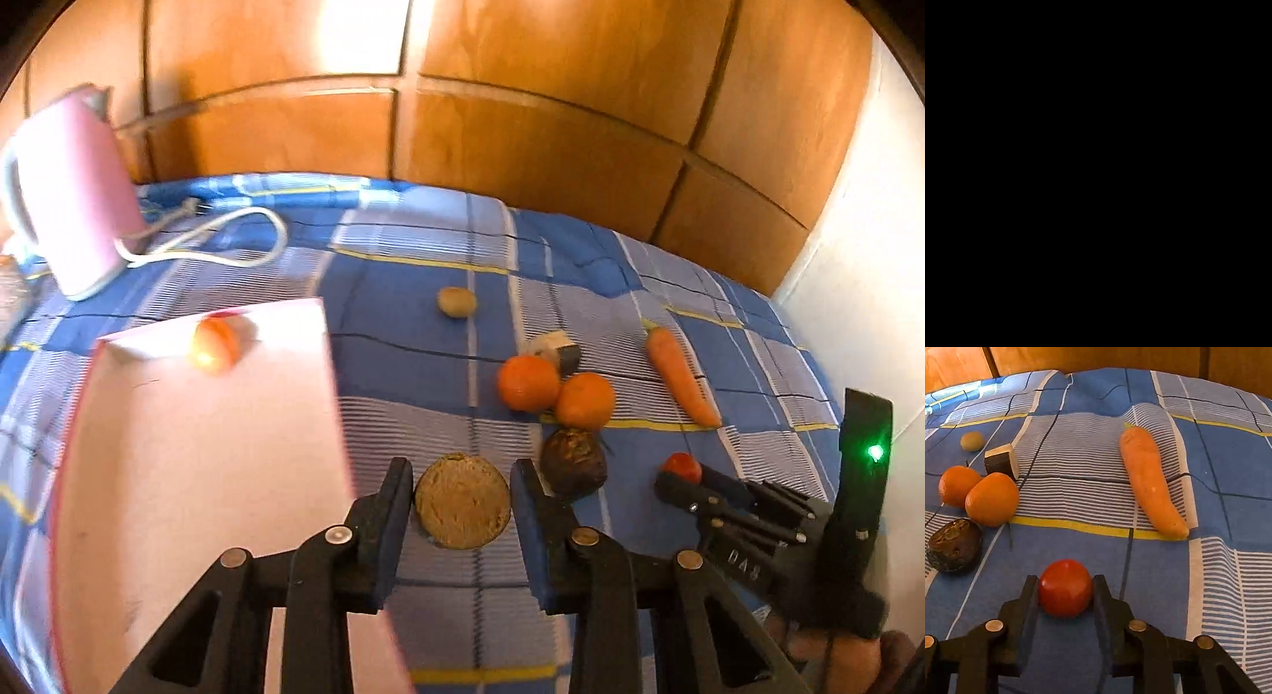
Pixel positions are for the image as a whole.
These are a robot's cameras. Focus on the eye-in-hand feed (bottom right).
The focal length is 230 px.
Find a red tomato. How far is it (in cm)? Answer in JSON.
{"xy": [1065, 588], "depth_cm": 10.8}
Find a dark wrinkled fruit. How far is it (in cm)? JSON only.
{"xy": [955, 546], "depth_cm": 13.9}
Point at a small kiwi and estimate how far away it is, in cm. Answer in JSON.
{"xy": [972, 441], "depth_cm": 24.1}
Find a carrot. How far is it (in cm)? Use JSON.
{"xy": [1150, 480], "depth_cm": 14.6}
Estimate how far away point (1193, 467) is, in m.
0.156
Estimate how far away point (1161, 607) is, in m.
0.109
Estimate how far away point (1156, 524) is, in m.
0.136
